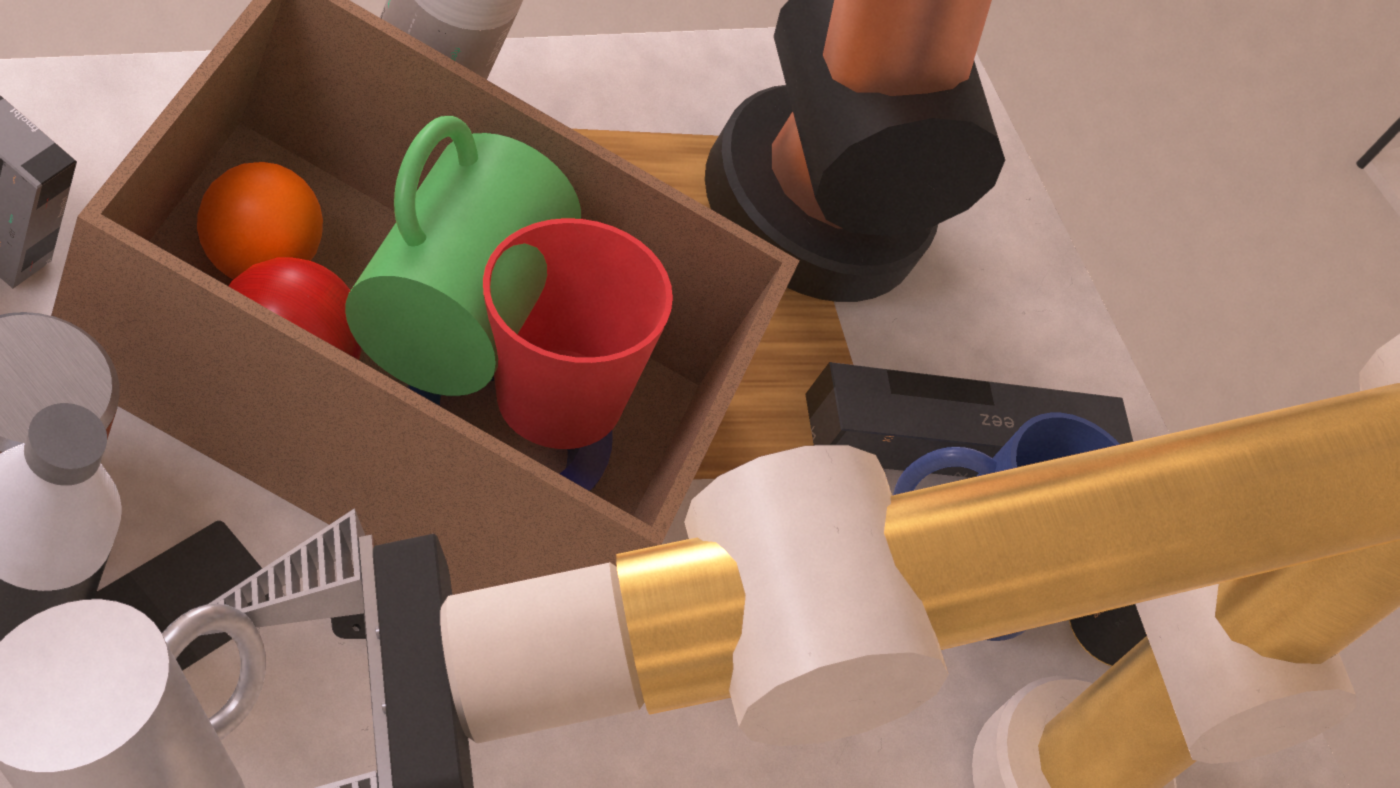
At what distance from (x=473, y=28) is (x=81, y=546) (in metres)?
0.374

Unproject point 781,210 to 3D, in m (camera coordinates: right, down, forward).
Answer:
(0.046, -0.104, 1.311)

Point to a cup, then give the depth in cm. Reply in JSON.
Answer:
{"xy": [578, 318], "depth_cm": 115.7}

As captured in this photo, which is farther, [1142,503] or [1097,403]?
[1097,403]

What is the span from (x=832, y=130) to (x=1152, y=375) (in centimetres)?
135.3

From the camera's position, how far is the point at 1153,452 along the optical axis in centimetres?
88.8

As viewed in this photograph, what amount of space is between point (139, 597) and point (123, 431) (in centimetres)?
9.1

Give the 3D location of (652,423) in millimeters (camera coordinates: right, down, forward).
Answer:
(-25, 16, 1235)

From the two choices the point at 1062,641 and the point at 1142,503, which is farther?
the point at 1062,641

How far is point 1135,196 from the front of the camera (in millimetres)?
2666

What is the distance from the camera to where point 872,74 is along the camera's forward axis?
3.993 ft

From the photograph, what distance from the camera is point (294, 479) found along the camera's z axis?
111.4 cm

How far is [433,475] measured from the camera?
107.2 centimetres

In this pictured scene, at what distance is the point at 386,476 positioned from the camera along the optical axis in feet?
3.562

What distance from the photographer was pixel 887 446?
1261 millimetres

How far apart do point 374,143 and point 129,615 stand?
0.431 m

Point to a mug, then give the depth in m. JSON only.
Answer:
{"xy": [449, 255], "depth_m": 1.086}

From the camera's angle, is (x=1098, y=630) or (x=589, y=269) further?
(x=1098, y=630)

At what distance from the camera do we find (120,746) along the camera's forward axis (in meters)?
0.807
